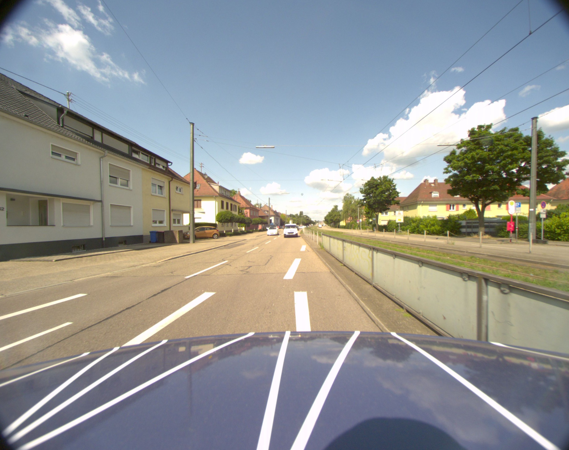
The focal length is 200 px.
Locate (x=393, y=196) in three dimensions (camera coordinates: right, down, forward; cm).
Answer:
(2219, -564, 4116)

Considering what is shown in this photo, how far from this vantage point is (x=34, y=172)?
10588 millimetres

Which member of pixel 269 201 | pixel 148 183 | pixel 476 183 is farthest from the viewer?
pixel 269 201

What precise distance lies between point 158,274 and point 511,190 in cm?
3057

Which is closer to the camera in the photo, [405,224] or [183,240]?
[183,240]

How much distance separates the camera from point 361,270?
519cm

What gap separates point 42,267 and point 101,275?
372cm

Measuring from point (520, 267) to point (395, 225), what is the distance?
35325 millimetres

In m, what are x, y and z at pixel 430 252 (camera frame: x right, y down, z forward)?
(9.33, 1.75, 12.84)

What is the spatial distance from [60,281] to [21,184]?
700 cm

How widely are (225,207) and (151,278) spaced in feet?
107

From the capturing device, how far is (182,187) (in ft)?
79.2

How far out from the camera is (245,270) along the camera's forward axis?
7978 mm

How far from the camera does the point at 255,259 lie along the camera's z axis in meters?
10.5

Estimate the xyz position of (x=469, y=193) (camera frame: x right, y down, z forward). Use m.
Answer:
(19.23, -3.22, 20.96)

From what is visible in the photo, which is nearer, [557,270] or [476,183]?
[557,270]

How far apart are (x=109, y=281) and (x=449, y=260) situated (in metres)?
14.6

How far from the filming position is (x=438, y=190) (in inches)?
1741

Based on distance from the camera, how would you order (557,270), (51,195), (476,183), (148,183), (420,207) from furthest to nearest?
(420,207), (476,183), (148,183), (51,195), (557,270)

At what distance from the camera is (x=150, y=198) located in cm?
1882

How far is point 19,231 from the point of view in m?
9.93

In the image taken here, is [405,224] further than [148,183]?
Yes

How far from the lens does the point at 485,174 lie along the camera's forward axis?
62.1ft
